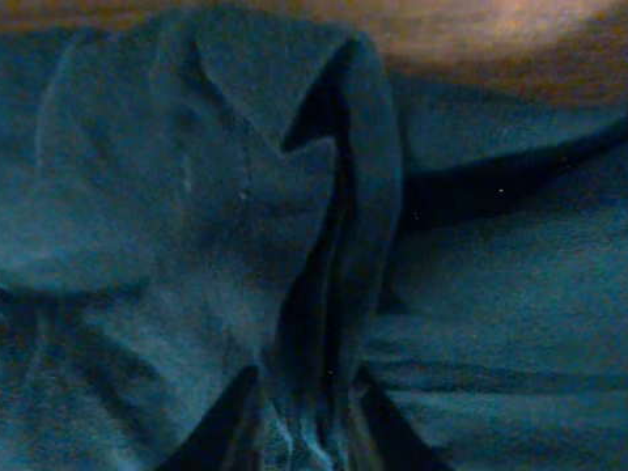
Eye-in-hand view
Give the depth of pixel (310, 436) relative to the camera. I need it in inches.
4.2
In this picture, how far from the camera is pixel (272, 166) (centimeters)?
9.4
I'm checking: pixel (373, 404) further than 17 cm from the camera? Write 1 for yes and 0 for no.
0
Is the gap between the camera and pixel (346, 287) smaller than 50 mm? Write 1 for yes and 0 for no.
0
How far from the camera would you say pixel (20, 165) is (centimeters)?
11.9
